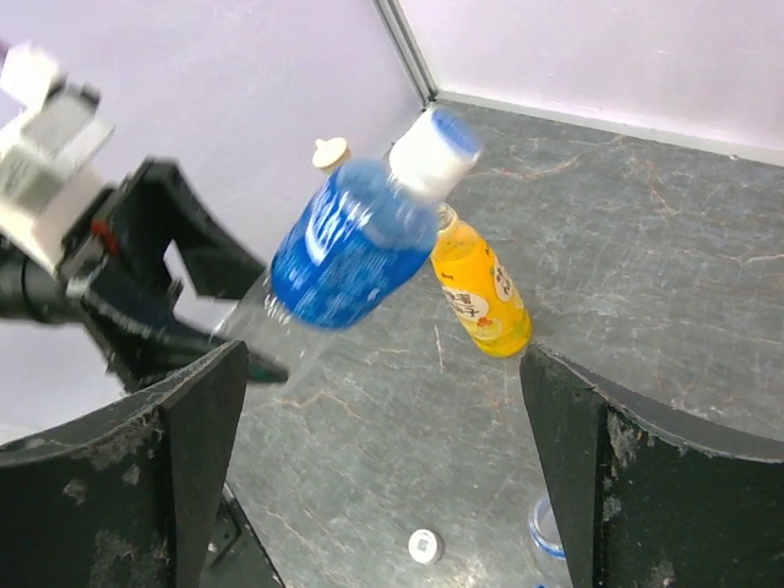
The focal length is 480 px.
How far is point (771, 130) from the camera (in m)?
0.535
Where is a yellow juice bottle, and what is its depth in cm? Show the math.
Location: (483, 297)
Edge pixels: (447, 298), (501, 264)
Size in the image = √((501 − 447)² + (298 − 264)²) = 64 px
Real size ≈ 6.1 cm
Distance = focal length × real size / size in the image = 480 × 6.1 / 64 = 45.8 cm
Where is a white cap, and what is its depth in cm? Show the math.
Location: (439, 150)
Edge pixels: (405, 186), (463, 123)
Size in the image = √((463 − 405)² + (186 − 123)²) = 86 px
Real size ≈ 3.6 cm
Distance = focal length × real size / size in the image = 480 × 3.6 / 86 = 20.1 cm
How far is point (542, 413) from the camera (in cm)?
12.9
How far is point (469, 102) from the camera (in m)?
0.856
